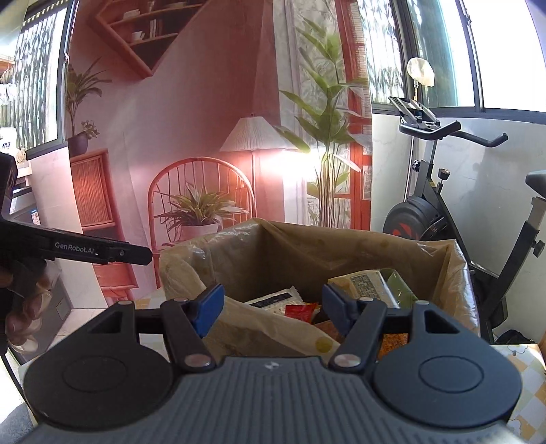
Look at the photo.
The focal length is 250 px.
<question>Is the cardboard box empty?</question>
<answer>No, it has items inside.</answer>
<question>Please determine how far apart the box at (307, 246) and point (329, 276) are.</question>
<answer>approx. 2.1 inches</answer>
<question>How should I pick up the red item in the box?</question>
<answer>Reach in from above through the open top and grip it gently, without disturbing the packages around it.</answer>
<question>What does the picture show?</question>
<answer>An open cardboard box with a few packaged items inside sits in front of a black gripper, in a bright room with potted plants, a lamp, a red chair and an exercise bike.</answer>
